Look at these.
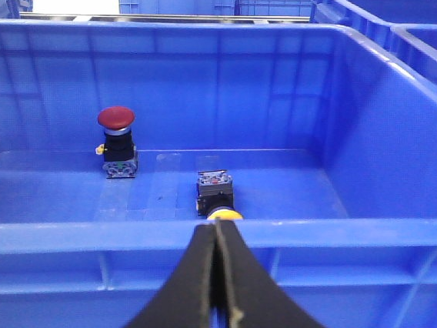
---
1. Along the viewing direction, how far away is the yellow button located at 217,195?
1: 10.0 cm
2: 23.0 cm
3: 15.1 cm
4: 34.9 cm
4
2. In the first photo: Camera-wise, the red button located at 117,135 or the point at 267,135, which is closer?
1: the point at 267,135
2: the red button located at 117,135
2
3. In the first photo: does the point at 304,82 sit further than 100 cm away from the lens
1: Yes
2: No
2
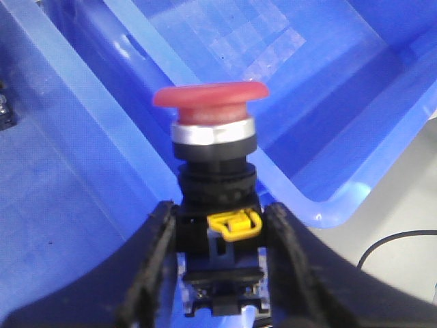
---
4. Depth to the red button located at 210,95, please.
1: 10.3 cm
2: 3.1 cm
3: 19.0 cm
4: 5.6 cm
1
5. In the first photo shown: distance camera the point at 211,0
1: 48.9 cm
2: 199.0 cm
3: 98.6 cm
3
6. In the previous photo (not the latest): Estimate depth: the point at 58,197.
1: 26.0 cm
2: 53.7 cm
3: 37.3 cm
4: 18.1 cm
3
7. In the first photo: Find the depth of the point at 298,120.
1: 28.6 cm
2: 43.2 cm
2
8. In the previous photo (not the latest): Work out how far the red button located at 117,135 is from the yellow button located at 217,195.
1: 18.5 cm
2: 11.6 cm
2
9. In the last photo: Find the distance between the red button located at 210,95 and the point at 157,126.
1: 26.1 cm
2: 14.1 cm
2
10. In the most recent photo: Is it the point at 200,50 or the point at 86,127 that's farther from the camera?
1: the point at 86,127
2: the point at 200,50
2
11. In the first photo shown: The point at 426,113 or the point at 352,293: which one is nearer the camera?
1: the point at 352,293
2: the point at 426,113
1
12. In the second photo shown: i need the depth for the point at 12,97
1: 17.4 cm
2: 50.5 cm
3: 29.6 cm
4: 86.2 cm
3
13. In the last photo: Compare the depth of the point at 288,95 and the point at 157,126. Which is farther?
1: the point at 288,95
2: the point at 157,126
1
